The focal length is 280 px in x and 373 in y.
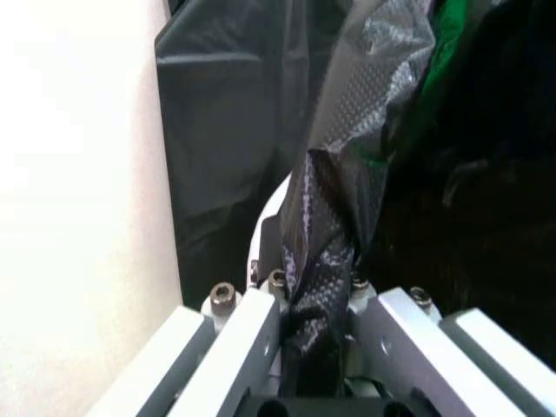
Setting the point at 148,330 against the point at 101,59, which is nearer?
the point at 101,59

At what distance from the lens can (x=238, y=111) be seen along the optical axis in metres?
0.319

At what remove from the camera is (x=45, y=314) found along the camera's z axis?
0.295 m

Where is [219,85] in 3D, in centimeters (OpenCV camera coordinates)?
(-6.1, -10.1, 30.1)

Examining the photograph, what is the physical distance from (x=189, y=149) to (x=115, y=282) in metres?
0.150

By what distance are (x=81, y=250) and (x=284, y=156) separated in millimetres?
243

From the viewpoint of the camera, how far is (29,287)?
279 mm

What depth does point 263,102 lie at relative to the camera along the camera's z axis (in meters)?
0.333

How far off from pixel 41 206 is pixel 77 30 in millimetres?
128

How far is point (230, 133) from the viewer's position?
0.320 meters

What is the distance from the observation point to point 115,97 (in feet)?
0.918

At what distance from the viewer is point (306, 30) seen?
0.338 meters

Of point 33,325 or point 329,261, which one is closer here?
point 329,261

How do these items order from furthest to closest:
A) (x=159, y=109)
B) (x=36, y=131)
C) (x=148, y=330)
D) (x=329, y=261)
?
(x=148, y=330), (x=159, y=109), (x=36, y=131), (x=329, y=261)

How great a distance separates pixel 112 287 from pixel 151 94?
17.4cm

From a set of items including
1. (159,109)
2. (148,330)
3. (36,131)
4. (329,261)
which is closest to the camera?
(329,261)

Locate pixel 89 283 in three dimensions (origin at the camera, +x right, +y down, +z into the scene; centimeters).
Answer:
(-21.0, 6.1, 31.2)

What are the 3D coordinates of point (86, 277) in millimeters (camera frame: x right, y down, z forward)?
(-210, 55, 308)

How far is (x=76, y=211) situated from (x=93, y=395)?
0.617 ft

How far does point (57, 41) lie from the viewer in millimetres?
245

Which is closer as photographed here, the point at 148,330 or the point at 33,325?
the point at 33,325

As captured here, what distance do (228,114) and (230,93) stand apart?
17mm

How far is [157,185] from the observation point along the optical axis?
0.327 metres
